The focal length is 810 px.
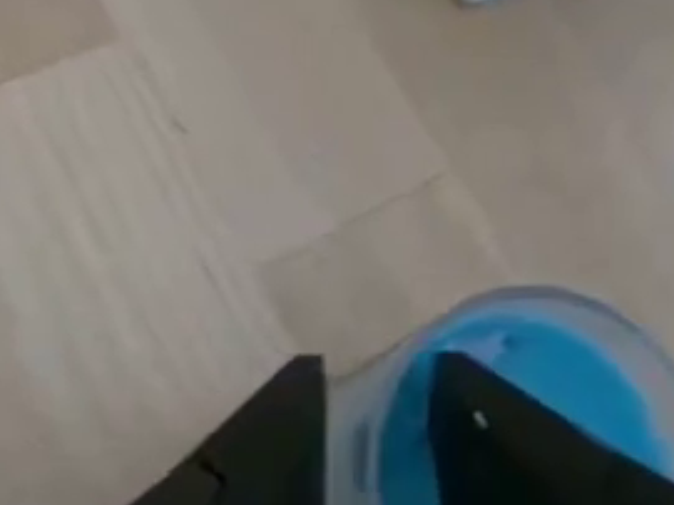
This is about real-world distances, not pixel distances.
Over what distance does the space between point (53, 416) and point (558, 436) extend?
0.085 meters

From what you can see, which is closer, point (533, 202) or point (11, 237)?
point (11, 237)

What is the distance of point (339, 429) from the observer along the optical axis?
14.3 centimetres

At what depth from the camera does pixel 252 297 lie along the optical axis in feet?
0.482

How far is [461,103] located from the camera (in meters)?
0.175

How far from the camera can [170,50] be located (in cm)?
15.6

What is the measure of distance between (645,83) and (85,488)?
0.152 meters

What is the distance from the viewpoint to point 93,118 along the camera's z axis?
0.147 metres

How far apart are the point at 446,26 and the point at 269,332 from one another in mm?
81

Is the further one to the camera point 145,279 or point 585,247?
point 585,247

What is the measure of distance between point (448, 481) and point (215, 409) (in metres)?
0.055

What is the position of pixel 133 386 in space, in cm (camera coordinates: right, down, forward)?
(-3.5, 2.3, 13.6)

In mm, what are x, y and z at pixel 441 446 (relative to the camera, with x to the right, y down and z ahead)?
(13, 24, 99)

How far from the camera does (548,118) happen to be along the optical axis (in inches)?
7.11

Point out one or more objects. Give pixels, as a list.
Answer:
- small blue cup (593,384)

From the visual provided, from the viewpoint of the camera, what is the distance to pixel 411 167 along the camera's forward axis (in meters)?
0.166

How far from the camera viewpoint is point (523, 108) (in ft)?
0.588

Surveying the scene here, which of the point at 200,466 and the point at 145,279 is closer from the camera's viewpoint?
the point at 200,466
